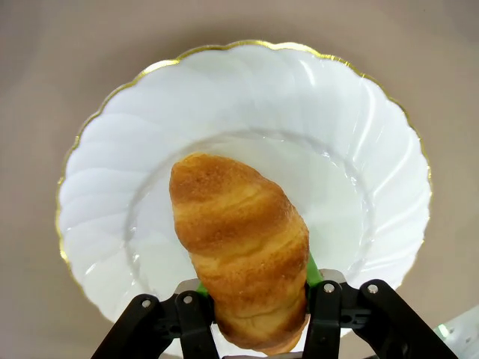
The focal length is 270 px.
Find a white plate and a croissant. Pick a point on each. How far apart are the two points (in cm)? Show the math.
White plate: pixel (359, 127), depth: about 11.8 cm
Croissant: pixel (239, 239), depth: about 10.1 cm
Offset in the image plane: about 7.4 cm
Depth offset = 11.8 - 10.1 = 1.7 cm
Distance = sqrt(offset in the image plane^2 + depth offset^2) = sqrt(7.4^2 + 1.7^2) = 7.6 cm
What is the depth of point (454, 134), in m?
0.137
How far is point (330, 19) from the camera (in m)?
0.107
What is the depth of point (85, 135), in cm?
10.9
